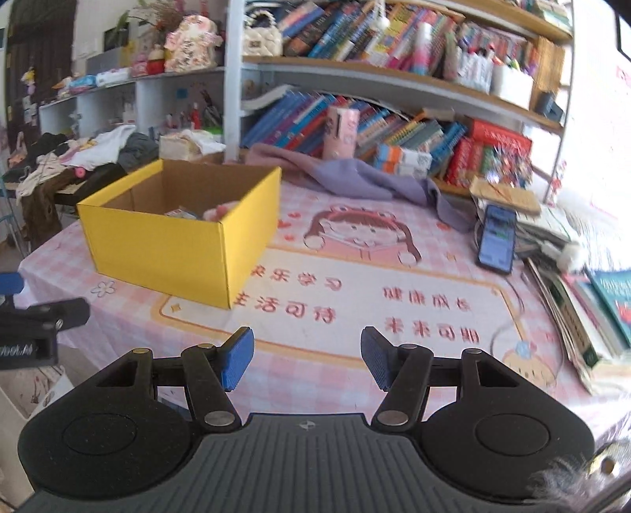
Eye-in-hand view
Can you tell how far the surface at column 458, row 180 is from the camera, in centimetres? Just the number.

76.4

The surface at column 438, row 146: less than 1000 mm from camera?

Yes

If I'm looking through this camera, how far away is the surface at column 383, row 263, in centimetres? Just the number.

46.2

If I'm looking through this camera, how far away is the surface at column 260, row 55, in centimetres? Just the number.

63.3

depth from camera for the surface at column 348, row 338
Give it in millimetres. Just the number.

327

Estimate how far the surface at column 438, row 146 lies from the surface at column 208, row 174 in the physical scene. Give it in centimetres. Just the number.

62.4

